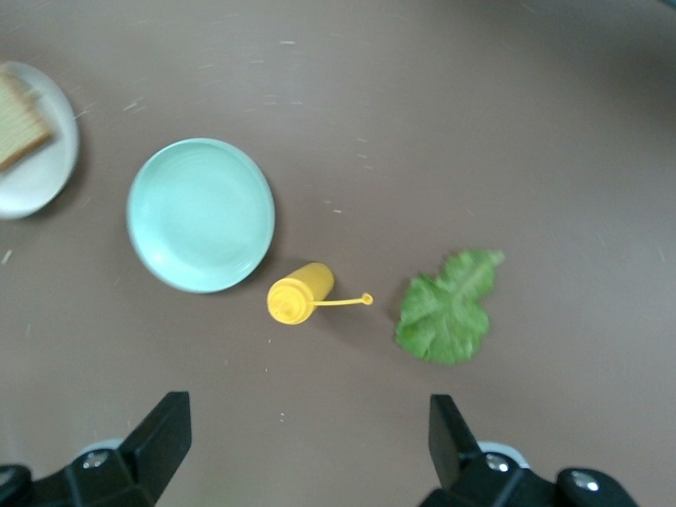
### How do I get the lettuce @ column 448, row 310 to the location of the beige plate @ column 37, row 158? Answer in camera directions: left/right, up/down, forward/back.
Left 56.6cm, up 20.5cm and forward 7.6cm

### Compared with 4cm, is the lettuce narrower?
No

